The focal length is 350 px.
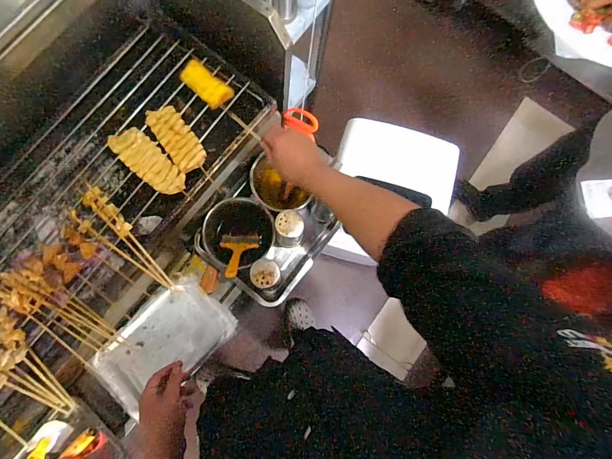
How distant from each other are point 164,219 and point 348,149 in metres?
0.57

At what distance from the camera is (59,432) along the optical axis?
0.79m

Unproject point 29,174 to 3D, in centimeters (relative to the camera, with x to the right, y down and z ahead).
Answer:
(-59.5, -11.8, 71.5)

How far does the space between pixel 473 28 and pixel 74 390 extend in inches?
98.37

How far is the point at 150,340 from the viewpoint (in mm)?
805

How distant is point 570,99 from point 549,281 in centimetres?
115.5

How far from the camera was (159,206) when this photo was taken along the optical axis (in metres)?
0.70

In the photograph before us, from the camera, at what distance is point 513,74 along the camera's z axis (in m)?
1.98

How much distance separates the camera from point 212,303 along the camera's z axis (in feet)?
2.64

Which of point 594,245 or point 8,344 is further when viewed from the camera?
point 594,245

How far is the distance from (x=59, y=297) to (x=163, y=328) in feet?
0.81

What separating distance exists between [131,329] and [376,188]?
64.9cm

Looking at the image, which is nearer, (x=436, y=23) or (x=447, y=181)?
(x=447, y=181)

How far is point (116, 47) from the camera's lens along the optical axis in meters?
0.72

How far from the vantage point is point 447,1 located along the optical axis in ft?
6.80

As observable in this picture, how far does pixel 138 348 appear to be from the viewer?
79.9 cm

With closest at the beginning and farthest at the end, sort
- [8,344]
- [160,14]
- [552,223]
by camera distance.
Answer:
[8,344], [160,14], [552,223]

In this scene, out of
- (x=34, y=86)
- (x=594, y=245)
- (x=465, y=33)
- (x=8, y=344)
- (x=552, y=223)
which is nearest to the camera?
(x=8, y=344)

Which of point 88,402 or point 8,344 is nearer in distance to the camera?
point 8,344

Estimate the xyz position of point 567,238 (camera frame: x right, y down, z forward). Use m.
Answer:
(0.824, 0.027, 1.144)

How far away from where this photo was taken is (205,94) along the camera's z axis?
683 millimetres

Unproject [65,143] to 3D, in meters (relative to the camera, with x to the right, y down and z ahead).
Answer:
(-0.530, -0.189, 0.735)

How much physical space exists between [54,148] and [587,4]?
104.0 centimetres
